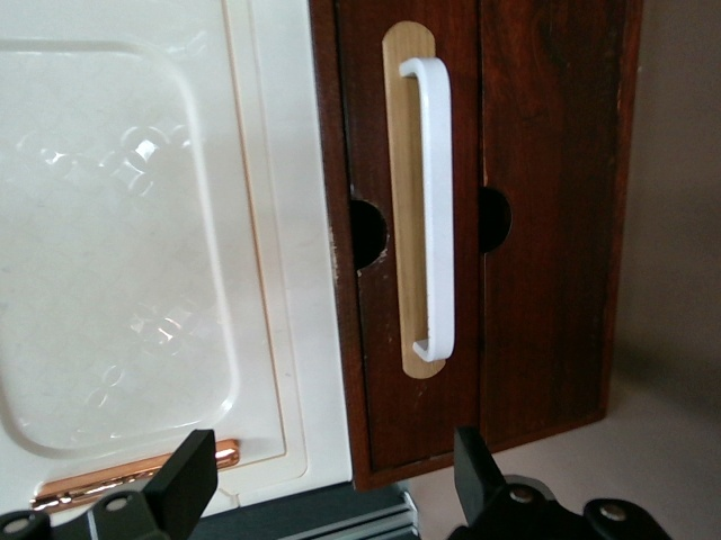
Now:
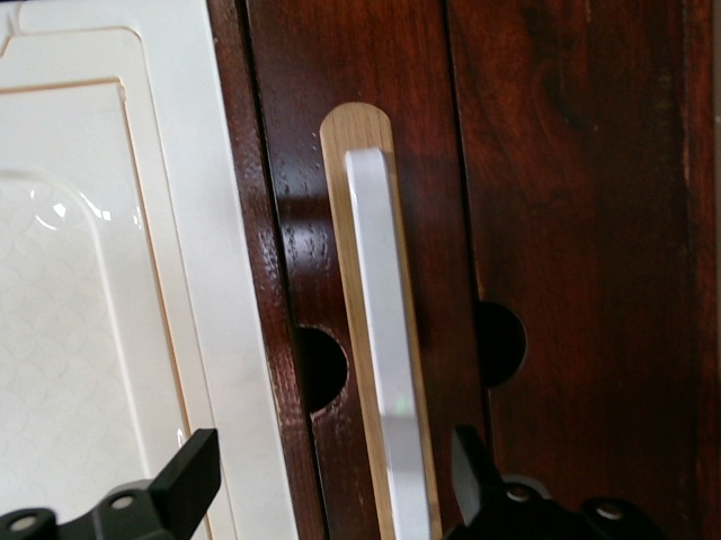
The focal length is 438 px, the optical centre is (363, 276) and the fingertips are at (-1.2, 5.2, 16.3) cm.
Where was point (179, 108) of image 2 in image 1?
[272, 6]
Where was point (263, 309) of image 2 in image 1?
[328, 185]
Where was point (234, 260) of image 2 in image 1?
[309, 142]
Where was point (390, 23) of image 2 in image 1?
out of view
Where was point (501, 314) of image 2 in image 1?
[496, 198]
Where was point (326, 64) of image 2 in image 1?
out of view
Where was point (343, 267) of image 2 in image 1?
[392, 153]
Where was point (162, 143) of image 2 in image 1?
[256, 35]
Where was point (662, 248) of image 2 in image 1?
[599, 157]
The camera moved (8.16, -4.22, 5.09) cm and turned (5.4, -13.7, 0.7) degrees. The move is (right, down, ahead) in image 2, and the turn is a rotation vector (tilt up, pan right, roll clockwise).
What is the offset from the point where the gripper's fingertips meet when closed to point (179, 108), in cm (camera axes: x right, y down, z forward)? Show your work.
Match in image 1: (272, 6)
Lens distortion: small
Without the rotation = (272, 6) rotated by (-5.4, 13.7, -0.7) degrees = (377, 65)
Disparity in x = 377 - 179 = 198 px
Pixels from centre = 377 - 363 = 14 px
Depth = (focal length * move right - pixels from centre * move ahead) / disparity = (438 * 8.16 - 14 * 5.09) / 198 = (3574.08 - 71.26) / 198 = 3502.82 / 198 = 17.7 cm
Right of the camera = (x - centre x) * depth / focal length = (179 - 363) * 17.7 / 438 = -7.4 cm
Down from the camera = (y - centre y) * depth / focal length = (108 - 276) * 17.7 / 438 = -6.8 cm
Offset = (right, down, depth) - fingertips = (-7.4, -6.8, 17.7) - (-1.2, 5.2, 16.3) = (-6.2, -12.0, 1.4) cm
Would closing now pinch that exact spot? no
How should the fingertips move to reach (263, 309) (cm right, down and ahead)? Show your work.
Match in image 1: (328, 185)
Lens distortion: small
Without the rotation = (328, 185) rotated by (-5.4, 13.7, -0.7) degrees = (432, 227)
Disparity in x = 432 - 263 = 169 px
Pixels from centre = 432 - 363 = 69 px
Depth = (focal length * move right - pixels from centre * move ahead) / disparity = (438 * 8.16 - 69 * 5.09) / 169 = (3574.08 - 351.21) / 169 = 3222.87 / 169 = 19.1 cm
Right of the camera = (x - centre x) * depth / focal length = (263 - 363) * 19.1 / 438 = -4.4 cm
Down from the camera = (y - centre y) * depth / focal length = (309 - 276) * 19.1 / 438 = 1.4 cm
Offset = (right, down, depth) - fingertips = (-4.4, 1.4, 19.1) - (-1.2, 5.2, 16.3) = (-3.2, -3.8, 2.8) cm
Would closing now pinch that exact spot? no
